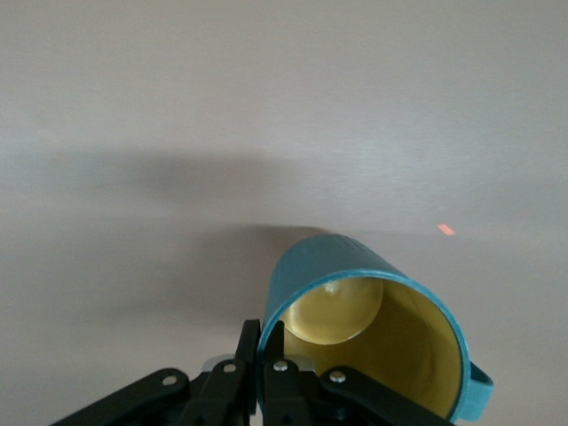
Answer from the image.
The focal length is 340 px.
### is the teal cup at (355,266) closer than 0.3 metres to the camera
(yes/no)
Yes.

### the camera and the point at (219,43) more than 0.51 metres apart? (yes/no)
No.

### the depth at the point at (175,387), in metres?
Approximately 0.105 metres.

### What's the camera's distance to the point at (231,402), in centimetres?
About 9.4 centimetres from the camera.

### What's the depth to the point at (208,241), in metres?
Maybe 0.242 metres.

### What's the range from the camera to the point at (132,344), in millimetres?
251 millimetres, roughly.

